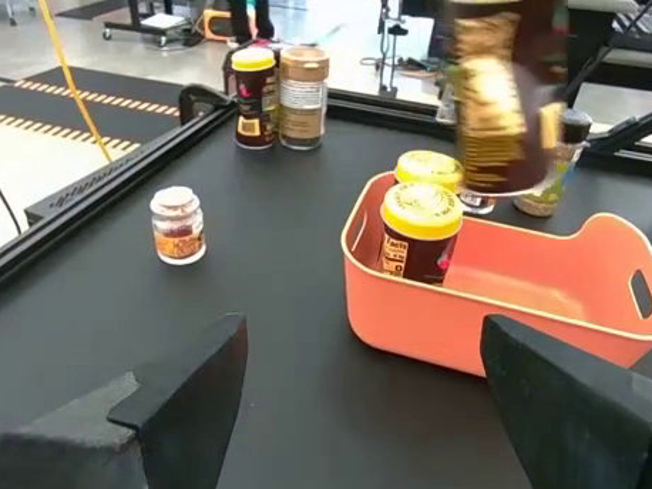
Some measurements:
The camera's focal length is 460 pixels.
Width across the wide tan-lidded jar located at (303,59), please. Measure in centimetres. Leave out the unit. 5.7
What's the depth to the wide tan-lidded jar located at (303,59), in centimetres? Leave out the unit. 52.7
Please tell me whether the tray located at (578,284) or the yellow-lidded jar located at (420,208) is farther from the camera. tray
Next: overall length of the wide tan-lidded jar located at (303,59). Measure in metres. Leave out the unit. 0.117
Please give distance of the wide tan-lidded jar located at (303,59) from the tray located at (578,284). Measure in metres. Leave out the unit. 0.372
